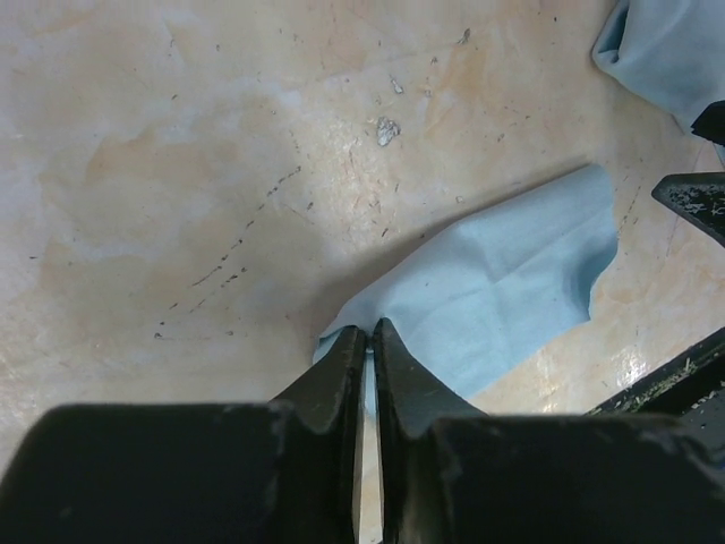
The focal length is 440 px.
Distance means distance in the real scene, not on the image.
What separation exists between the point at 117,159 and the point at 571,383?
0.214 meters

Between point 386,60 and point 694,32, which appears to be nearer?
point 386,60

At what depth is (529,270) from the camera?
7.19 inches

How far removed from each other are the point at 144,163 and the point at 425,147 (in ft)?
0.294

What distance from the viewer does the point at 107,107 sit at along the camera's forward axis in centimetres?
11.5

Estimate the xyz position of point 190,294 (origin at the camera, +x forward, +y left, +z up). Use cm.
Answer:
(13.5, 5.4, -0.7)

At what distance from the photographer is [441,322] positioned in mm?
171

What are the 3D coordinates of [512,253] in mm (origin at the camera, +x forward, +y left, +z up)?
(176, -57, 8)

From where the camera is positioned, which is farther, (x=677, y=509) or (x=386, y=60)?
(x=386, y=60)

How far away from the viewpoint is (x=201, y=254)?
13.3 centimetres

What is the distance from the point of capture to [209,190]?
130 millimetres

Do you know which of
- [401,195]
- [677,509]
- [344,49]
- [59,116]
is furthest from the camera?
[401,195]

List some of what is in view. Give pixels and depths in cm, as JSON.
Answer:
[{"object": "light blue cloth", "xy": [499, 285], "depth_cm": 17.8}, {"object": "table", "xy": [171, 170], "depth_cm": 12.5}]

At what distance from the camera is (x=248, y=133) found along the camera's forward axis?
5.14 inches

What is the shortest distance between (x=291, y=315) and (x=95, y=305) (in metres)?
0.058

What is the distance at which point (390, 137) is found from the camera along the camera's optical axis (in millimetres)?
149

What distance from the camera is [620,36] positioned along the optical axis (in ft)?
0.566
